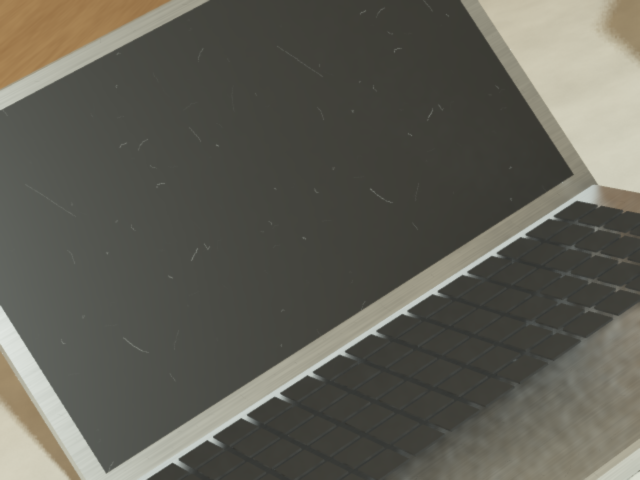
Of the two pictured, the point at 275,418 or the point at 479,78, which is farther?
the point at 479,78

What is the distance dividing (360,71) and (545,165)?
106 millimetres

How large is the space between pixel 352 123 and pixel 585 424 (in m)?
0.231

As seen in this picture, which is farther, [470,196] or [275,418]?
[470,196]

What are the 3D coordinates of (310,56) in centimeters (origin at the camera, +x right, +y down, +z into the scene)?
(-0.5, -9.0, 84.2)

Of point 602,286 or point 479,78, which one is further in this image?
point 479,78

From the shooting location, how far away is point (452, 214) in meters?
0.844

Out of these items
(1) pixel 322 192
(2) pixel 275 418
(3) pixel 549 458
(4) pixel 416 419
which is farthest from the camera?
(1) pixel 322 192

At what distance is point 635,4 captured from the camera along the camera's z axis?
1144 millimetres

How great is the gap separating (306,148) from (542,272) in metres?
0.128

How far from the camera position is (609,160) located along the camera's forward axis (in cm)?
92.5

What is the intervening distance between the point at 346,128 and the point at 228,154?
0.204 feet

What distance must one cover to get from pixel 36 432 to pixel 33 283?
13.3cm

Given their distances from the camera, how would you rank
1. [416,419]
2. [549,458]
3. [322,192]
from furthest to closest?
[322,192] → [416,419] → [549,458]

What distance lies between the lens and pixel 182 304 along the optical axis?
79.0 centimetres

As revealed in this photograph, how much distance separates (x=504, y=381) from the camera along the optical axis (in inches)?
28.46

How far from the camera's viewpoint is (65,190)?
30.97 inches

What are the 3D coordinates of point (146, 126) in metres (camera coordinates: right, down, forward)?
(-0.081, -0.053, 0.807)

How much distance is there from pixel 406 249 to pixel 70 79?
0.589 ft

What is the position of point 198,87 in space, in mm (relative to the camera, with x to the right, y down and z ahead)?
(-58, -73, 820)

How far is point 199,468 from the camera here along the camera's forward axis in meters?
0.752

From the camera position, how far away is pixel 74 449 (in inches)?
29.87

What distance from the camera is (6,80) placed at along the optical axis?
1.235 meters
